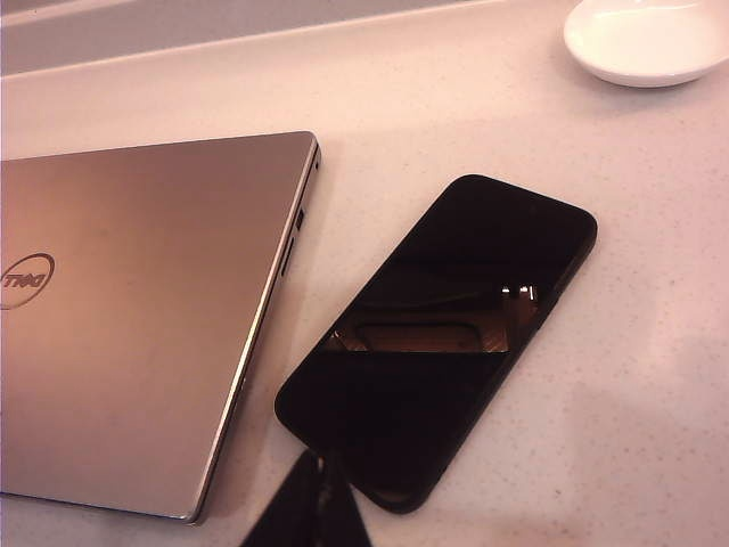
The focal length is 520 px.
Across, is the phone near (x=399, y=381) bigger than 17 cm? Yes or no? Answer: No.
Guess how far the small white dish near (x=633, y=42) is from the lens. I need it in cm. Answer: That's 32.4 cm.
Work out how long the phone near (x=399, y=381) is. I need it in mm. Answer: Around 161 mm long.
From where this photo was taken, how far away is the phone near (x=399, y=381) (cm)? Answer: Depth: 22.5 cm.
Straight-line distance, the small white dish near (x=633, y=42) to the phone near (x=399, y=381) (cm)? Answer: About 26.2 cm apart.
